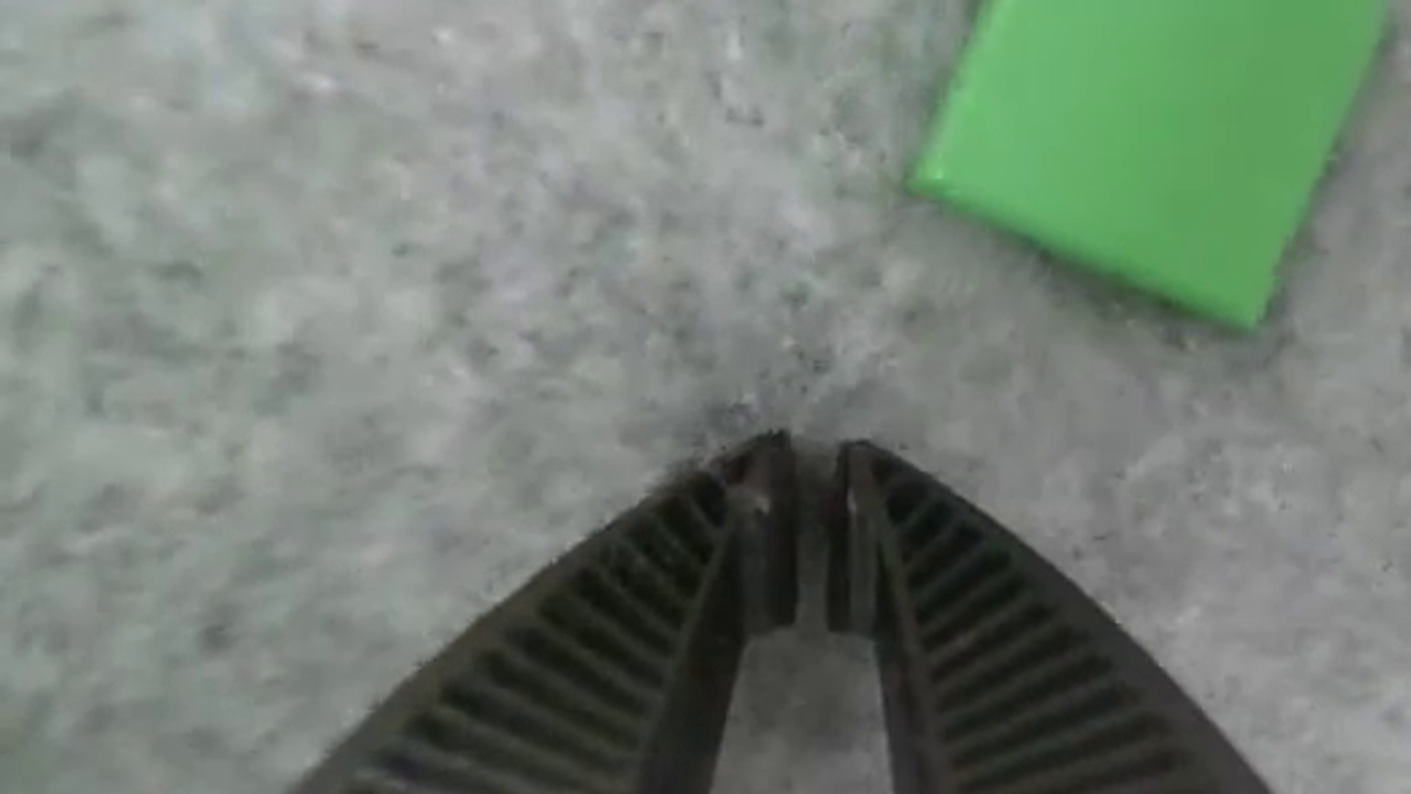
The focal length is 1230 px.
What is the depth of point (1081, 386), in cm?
12.7
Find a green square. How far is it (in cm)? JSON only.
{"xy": [1165, 60], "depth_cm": 11.4}
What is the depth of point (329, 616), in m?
0.115
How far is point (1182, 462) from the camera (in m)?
0.131
